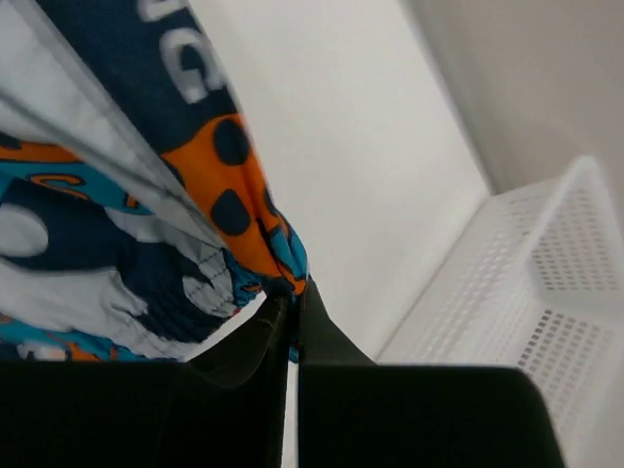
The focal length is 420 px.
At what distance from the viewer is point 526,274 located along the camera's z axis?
0.538 m

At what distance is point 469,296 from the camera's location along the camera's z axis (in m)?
0.367

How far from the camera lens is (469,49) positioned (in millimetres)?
409

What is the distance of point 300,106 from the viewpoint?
342 mm

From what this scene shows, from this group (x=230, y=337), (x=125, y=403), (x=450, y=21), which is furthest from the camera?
(x=450, y=21)

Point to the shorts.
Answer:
(124, 196)

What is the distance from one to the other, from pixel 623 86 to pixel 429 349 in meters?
0.270

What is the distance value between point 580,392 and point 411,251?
0.895 ft

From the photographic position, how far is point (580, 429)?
18.40 inches

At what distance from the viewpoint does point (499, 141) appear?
465mm

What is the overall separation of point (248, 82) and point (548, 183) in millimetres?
291

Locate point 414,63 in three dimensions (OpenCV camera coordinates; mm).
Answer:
(100, -168, 413)

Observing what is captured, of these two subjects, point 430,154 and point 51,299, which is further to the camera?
point 430,154

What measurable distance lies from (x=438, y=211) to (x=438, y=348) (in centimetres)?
15.4

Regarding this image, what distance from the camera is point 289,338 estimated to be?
93mm

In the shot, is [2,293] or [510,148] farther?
[510,148]

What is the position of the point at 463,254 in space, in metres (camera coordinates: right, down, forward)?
(0.154, 0.021, 0.430)

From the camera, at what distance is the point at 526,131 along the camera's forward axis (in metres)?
0.435
